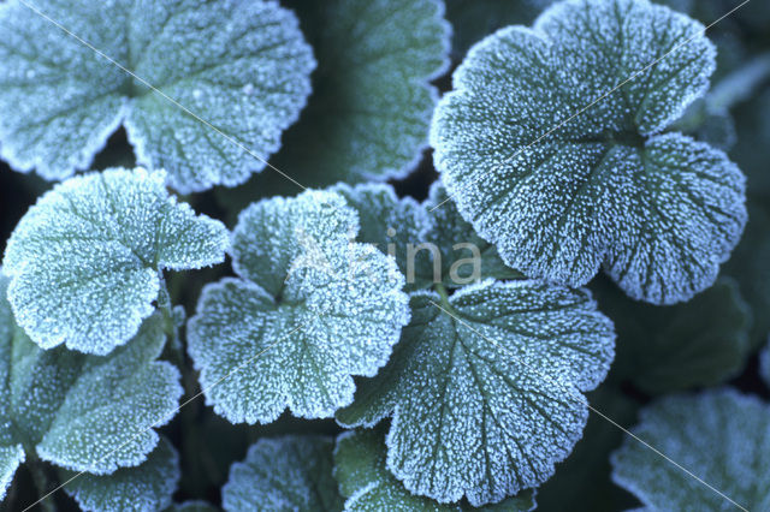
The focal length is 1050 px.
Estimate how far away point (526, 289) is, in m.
0.191
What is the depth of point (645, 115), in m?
0.195
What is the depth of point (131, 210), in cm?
18.5
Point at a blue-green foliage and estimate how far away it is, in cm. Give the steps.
Location: (296, 311)
Edge pixels: (234, 420), (354, 210)
Apparent span = sqrt((354 - 234)^2 + (420 - 210)^2) = 242 px
Real span ≈ 4.3 cm
Depth = focal length * real span / apparent span = 1050 * 4.3 / 242 = 18.7 cm
